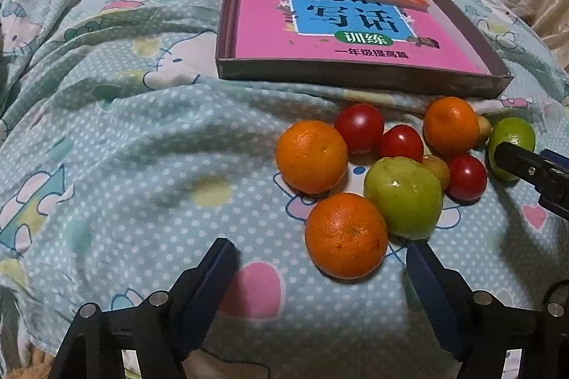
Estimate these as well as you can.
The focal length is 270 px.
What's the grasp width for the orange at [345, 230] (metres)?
0.038

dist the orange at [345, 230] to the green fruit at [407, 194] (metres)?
0.037

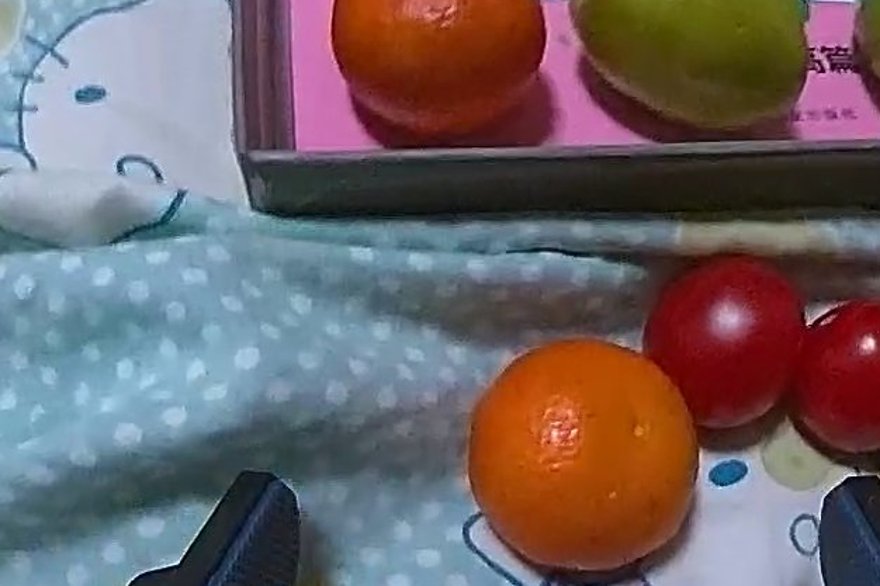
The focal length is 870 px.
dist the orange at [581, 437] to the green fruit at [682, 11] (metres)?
0.081

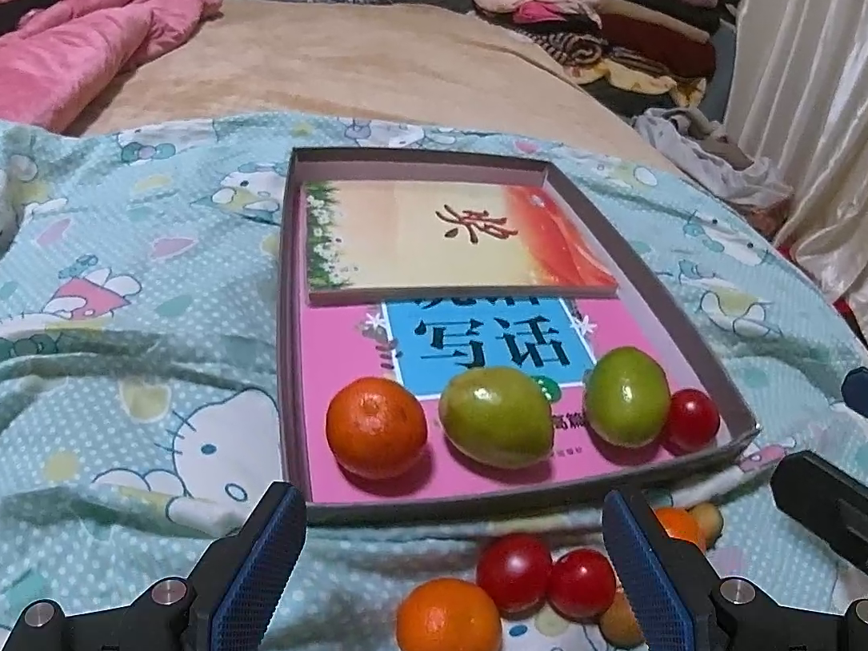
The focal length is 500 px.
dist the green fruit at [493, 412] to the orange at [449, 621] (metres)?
0.082

